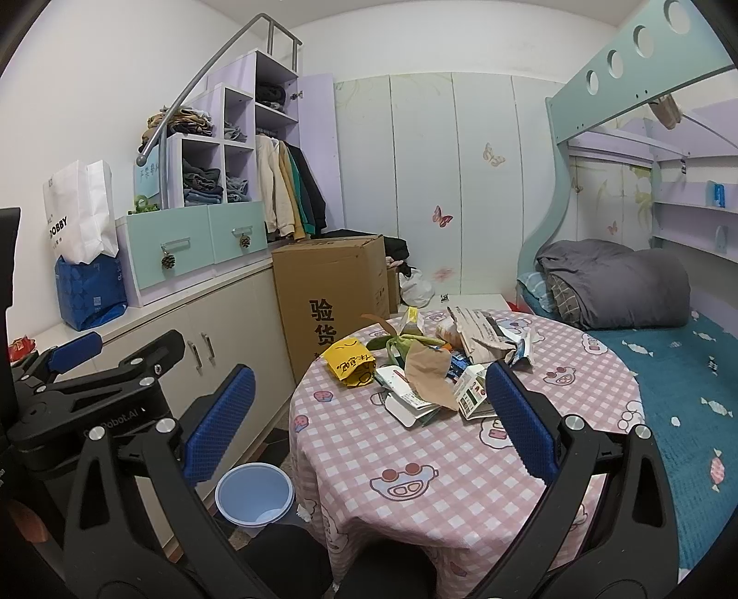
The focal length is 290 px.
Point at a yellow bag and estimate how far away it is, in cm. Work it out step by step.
Pixel: (349, 364)
Opposite edges: (335, 377), (367, 349)
Size in the image = √((367 - 335)² + (377 - 349)²) = 43 px
True size ≈ 6.4 cm
Distance = focal length · true size / size in the image = 290 · 6.4 / 43 = 43.2 cm
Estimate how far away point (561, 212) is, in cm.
144.1
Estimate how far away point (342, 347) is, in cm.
45.3
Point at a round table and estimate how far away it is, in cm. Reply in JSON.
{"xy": [443, 470], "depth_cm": 24.2}
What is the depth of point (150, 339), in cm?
61.6
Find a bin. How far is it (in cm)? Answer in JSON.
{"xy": [255, 493], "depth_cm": 70.4}
